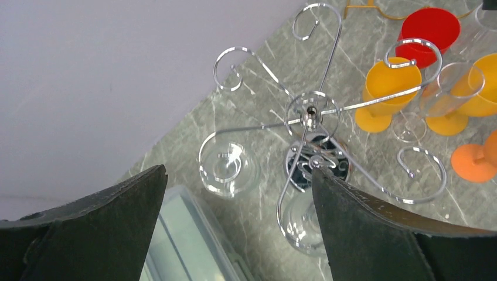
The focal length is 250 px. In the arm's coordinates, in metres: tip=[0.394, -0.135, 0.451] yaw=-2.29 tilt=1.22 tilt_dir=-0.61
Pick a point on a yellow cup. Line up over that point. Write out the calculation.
Yellow cup: at (388, 81)
Where the gripper would land: (297, 210)
Gap right in the image ~ 0.186 m
Gap up in the image ~ 0.225 m
Image right, in the arm's axes = (cos(yaw), sin(yaw)) = (cos(-2.29), sin(-2.29)) = (-0.659, -0.752)
Image up, in the arm's axes = (-sin(yaw), cos(yaw)) = (0.752, -0.659)
Move = gap right * image right + gap up * image up = 0.186 * (-0.659, -0.752) + 0.225 * (0.752, -0.659) = (0.047, -0.288) m
Target = tip + move = (0.394, -0.135) + (0.047, -0.288) = (0.441, -0.423) m
Distance to move = sqrt(0.047**2 + (-0.288)**2) = 0.292 m
Already lined up (within 0.02 m)? 0.292 >= 0.02, so no
